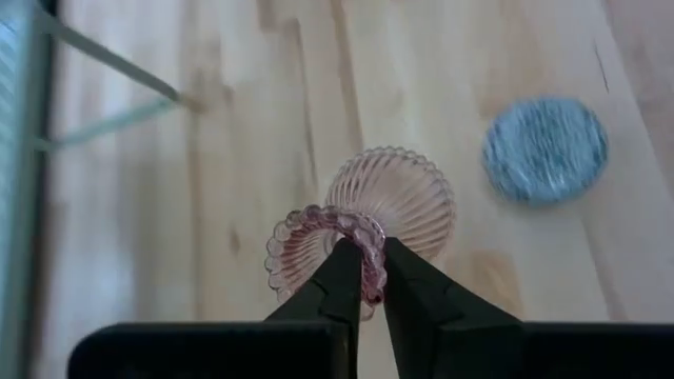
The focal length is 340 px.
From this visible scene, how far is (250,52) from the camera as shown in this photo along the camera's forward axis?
0.33 metres

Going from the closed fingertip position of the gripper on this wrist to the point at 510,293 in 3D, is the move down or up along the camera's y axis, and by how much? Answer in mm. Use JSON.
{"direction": "down", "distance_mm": 44}

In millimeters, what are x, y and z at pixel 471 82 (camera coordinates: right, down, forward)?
(96, -81, 248)

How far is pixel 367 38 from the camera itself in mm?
287

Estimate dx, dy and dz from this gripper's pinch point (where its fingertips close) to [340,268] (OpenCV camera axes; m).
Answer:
(-0.010, -0.001, -0.028)

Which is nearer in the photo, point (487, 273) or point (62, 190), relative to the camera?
point (487, 273)

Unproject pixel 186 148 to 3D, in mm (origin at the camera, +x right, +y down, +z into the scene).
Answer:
(-151, -44, 336)

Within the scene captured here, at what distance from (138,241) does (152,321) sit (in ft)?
0.26

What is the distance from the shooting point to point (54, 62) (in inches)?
17.77

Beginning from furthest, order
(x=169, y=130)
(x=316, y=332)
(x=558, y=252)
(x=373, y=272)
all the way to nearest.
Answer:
(x=169, y=130) → (x=558, y=252) → (x=373, y=272) → (x=316, y=332)

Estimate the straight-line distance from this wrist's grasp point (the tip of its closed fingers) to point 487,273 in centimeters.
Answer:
14.4

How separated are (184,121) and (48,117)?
0.23 m

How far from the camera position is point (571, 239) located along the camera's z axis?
208 millimetres

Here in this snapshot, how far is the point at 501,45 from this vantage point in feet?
0.80

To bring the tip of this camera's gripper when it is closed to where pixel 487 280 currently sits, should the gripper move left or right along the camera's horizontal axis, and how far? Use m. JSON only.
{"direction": "right", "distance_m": 0.085}

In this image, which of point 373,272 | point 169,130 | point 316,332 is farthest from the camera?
point 169,130

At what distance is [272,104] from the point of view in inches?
12.18

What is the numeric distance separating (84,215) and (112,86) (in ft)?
0.50

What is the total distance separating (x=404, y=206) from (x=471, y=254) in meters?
0.12

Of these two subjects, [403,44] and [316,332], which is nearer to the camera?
[316,332]

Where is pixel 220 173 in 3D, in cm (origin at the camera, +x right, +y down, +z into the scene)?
(-11.0, -1.9, 31.5)

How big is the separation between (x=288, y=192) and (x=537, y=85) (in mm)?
200

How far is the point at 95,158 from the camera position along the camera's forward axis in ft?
1.26

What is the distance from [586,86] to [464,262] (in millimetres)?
139

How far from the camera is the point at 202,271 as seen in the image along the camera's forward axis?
11.89 inches

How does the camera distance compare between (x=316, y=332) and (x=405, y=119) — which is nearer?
(x=316, y=332)

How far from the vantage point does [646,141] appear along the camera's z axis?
20.3 centimetres
